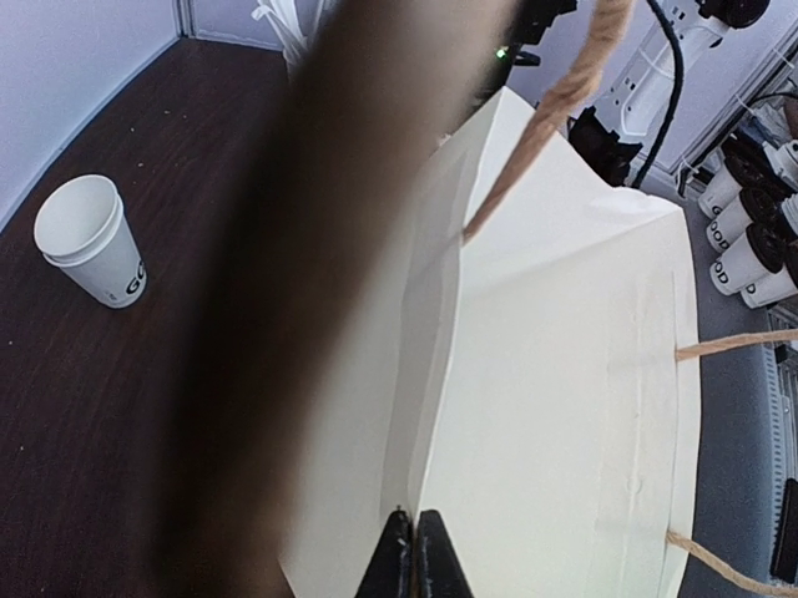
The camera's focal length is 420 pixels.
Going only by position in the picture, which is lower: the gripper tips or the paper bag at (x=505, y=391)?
the gripper tips

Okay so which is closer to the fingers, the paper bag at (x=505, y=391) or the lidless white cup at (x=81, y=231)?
paper bag

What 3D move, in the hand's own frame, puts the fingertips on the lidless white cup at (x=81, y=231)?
left by 31.0 cm, up by 3.0 cm and forward by 24.2 cm

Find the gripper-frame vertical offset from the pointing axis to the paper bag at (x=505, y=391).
down by 4.8 cm

